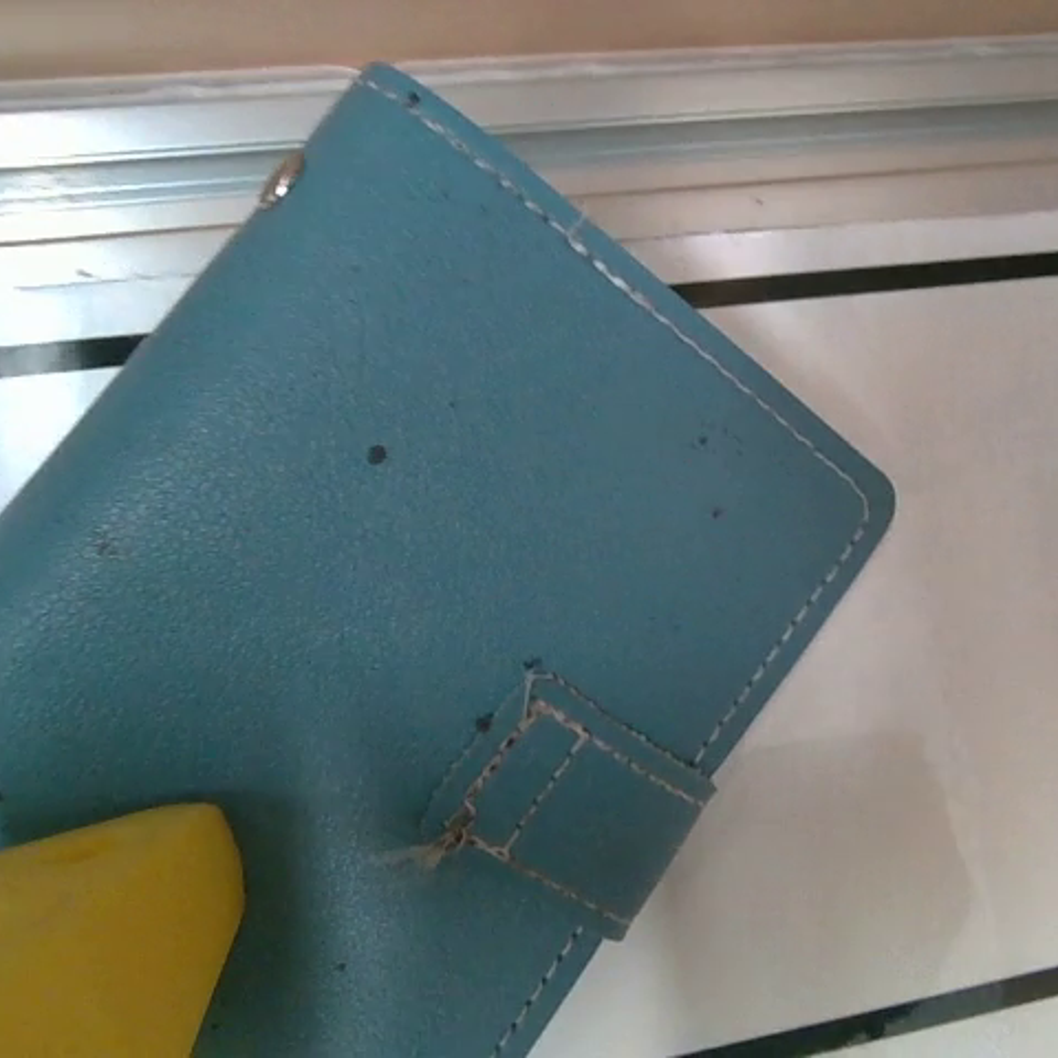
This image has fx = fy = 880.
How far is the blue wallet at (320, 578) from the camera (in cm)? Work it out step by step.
True size ≈ 8.0 cm
Opposite edges: (100, 397), (666, 864)
Size in pixels = √((666 - 100)² + (864 - 397)²) = 734 px
Depth = focal length × true size / size in pixels = 880 × 8.0 / 734 = 9.6 cm
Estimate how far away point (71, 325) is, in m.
0.105
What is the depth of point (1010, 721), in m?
0.119
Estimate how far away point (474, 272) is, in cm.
9.6
